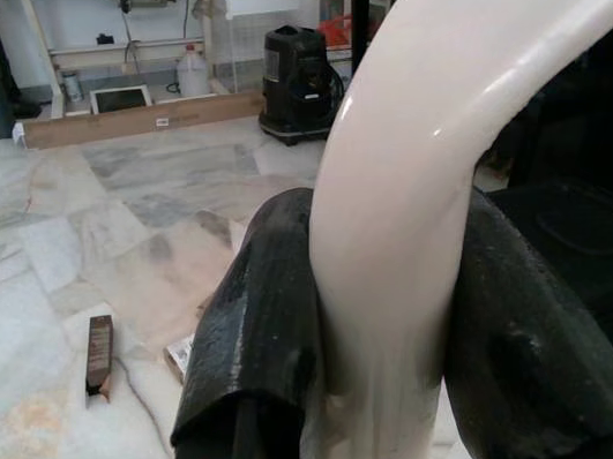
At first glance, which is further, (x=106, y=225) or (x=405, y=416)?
(x=106, y=225)

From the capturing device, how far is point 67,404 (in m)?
0.90

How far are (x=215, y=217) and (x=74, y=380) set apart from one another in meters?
0.60

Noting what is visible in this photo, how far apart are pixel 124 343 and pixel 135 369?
8.2 centimetres

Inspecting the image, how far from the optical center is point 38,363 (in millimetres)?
971

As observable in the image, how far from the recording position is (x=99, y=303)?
1.11 metres

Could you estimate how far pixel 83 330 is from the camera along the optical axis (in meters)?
1.04

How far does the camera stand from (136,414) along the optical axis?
87.4 cm

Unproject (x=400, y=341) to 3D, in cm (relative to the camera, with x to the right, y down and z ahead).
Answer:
(1.3, 1.6, 6.6)

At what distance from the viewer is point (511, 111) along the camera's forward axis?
0.07m

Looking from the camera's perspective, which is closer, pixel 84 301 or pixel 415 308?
pixel 415 308

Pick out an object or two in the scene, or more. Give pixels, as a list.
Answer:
- dustpan handle [432,152]

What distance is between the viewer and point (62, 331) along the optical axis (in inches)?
41.06

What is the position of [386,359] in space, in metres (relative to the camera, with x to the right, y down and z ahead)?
(0.011, 0.019, 0.068)

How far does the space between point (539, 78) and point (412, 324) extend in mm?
44

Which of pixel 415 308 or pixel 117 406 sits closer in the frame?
pixel 415 308

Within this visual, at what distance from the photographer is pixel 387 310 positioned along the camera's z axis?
0.204ft

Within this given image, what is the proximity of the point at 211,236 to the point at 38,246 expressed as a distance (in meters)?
0.47
